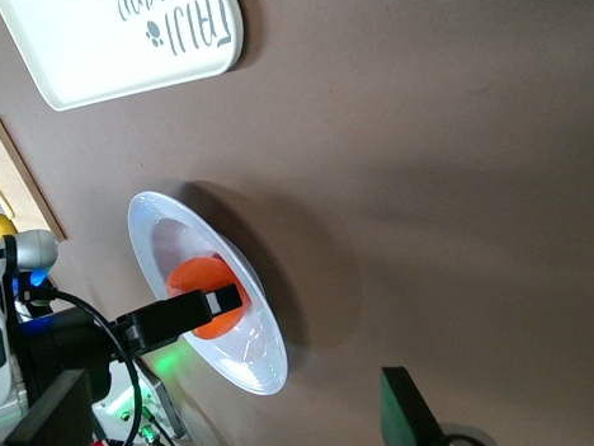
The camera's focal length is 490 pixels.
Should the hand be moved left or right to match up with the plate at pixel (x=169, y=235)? left
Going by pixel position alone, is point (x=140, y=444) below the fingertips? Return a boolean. true
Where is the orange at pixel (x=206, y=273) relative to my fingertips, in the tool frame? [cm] left by 4.0 cm, down by 3.5 cm and forward by 25.1 cm
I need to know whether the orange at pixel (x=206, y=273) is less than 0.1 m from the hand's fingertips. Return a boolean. false
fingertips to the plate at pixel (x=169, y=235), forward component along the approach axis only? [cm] approx. 31.4 cm
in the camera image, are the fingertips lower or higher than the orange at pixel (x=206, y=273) lower
